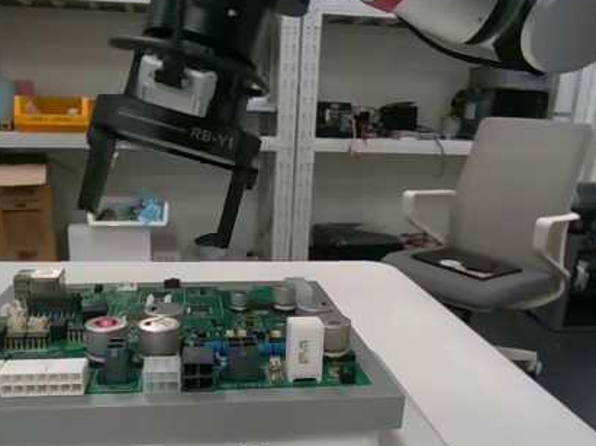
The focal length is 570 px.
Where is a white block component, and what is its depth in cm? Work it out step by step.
Position in the image: (305, 339)
Edges: (305, 317), (305, 378)
Size in pixels = 378 − 317 = 61 px
Actual size ≈ 2.5 cm
Distance from the camera = focal length × actual size / size in pixels = 570 × 2.5 / 61 = 23.4 cm
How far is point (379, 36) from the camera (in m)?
2.90
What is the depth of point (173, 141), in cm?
36.1
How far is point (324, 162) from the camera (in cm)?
294.3
